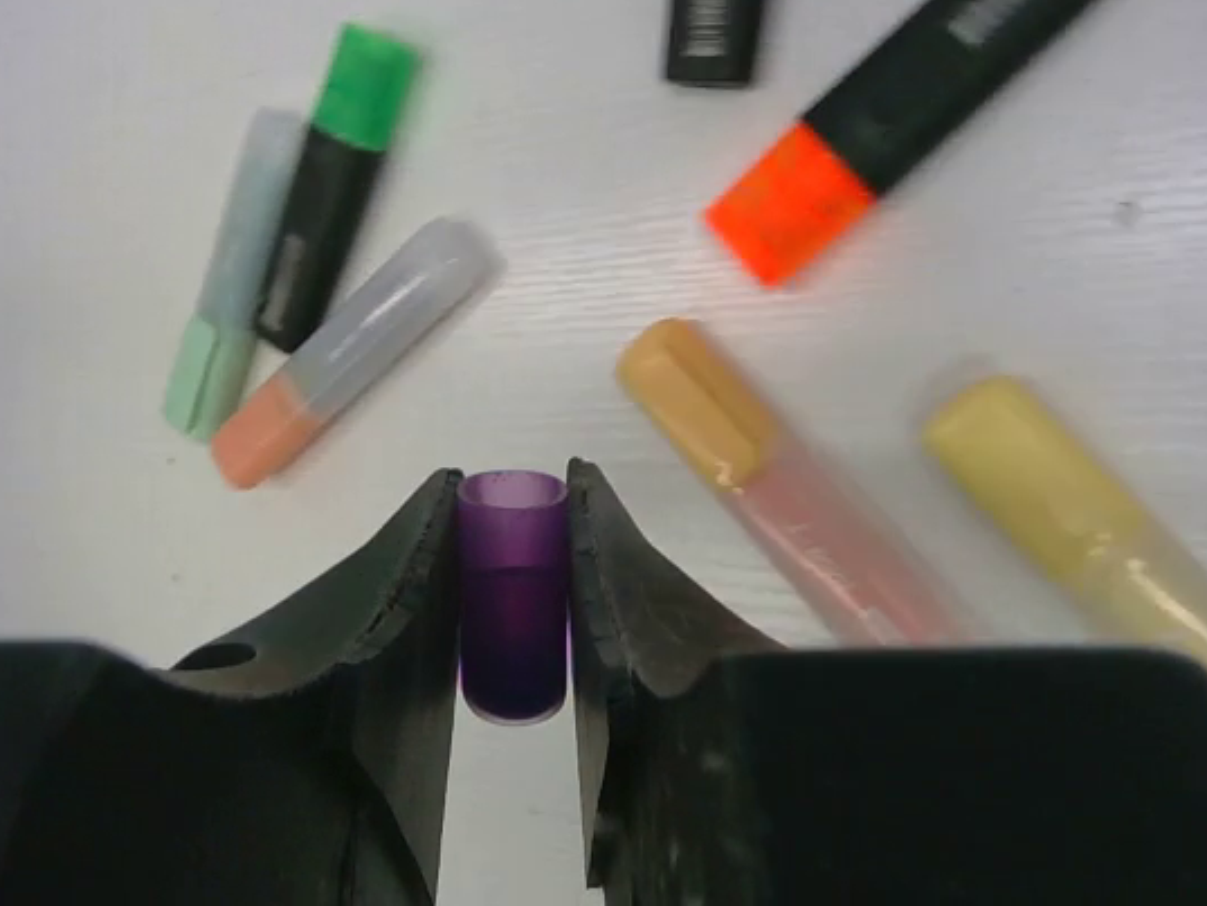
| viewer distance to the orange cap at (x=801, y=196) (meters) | 0.201 |
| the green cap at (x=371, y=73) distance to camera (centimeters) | 25.9 |
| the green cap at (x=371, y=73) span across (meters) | 0.023 |
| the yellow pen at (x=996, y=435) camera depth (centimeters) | 18.4 |
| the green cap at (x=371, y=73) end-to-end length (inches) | 1.3 |
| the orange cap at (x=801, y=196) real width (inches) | 1.2 |
